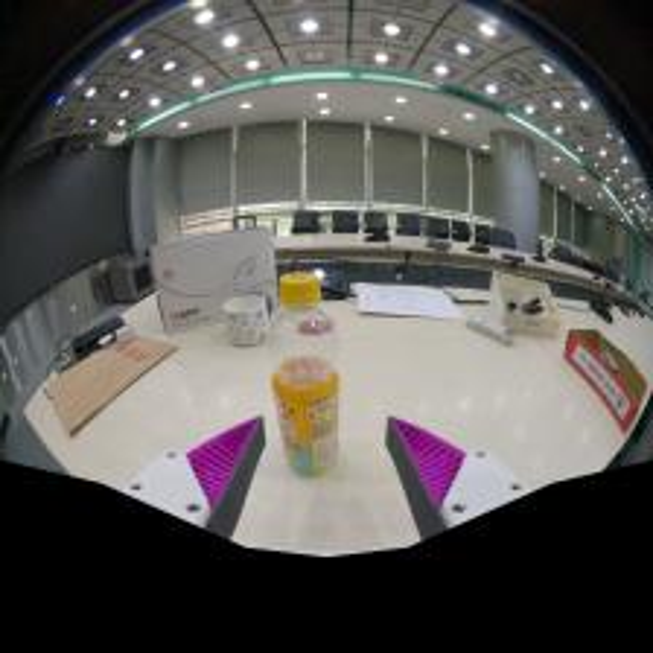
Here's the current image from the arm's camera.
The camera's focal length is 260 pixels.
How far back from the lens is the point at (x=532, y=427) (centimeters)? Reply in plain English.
The point at (x=532, y=427) sits about 26.5 cm away.
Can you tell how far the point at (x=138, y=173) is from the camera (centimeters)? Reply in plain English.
Its depth is about 287.0 cm.
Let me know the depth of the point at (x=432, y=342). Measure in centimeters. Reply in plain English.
I'd estimate 51.4 cm.
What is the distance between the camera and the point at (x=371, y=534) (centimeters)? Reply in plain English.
I'd say 17.7 cm.
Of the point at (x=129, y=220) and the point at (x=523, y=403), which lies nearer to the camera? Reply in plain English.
The point at (x=523, y=403) is closest.
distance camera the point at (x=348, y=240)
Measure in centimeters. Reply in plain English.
That's 203.0 cm.
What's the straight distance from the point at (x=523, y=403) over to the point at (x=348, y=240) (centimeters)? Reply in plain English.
Just about 191.4 cm.
